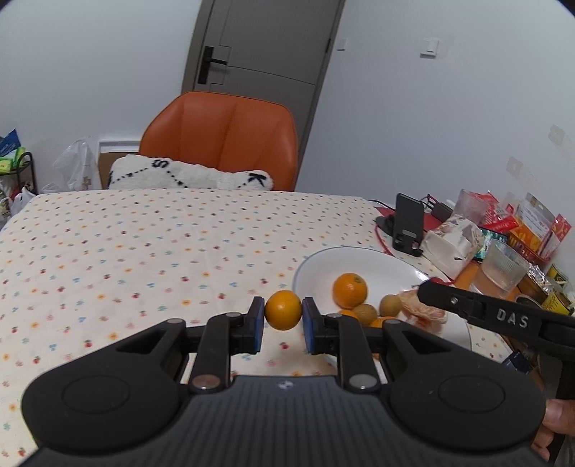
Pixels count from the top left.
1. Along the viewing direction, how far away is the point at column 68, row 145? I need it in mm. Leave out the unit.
1178
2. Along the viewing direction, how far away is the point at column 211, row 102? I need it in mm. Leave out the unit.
736
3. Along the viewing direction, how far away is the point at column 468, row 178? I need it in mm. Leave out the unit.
800
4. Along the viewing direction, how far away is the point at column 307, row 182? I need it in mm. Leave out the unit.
1827
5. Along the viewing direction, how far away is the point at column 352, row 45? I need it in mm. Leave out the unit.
1278
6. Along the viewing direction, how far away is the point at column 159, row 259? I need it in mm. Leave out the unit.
288
